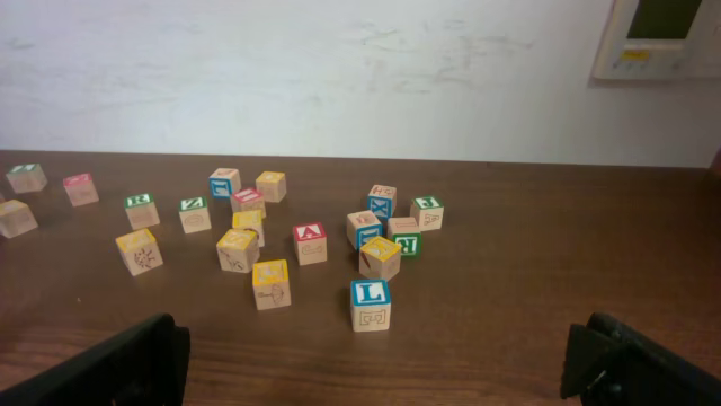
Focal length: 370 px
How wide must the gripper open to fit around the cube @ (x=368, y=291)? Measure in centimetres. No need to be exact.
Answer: Roughly 3 cm.
